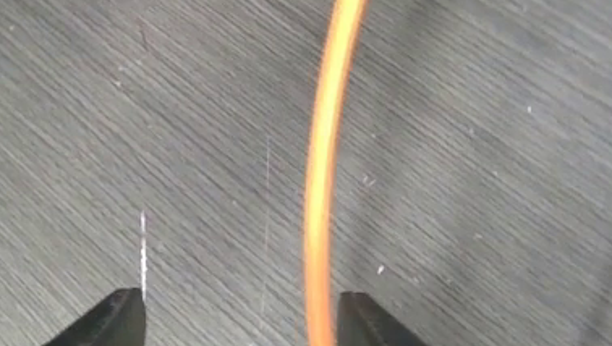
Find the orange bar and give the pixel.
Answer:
[331, 149]

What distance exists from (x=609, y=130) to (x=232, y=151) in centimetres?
13.9

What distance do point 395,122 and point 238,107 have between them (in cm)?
6.4

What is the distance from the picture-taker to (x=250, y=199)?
0.915 feet

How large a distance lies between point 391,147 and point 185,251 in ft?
0.300

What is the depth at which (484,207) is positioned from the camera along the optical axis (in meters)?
0.256

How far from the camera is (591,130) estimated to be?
0.252m

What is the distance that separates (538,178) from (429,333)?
0.219 ft

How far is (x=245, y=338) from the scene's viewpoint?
269 millimetres

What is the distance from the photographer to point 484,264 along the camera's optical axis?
25.3 cm

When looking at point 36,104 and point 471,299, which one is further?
point 36,104

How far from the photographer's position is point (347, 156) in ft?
0.893

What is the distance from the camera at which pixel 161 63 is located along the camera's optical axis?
30.0cm

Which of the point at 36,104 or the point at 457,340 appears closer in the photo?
the point at 457,340

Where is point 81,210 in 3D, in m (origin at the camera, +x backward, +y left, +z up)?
(-0.297, 0.097, -0.016)

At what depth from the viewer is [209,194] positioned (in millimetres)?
283

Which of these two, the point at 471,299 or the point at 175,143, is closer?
the point at 471,299

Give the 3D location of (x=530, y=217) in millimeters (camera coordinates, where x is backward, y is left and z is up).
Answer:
(-252, -78, -16)
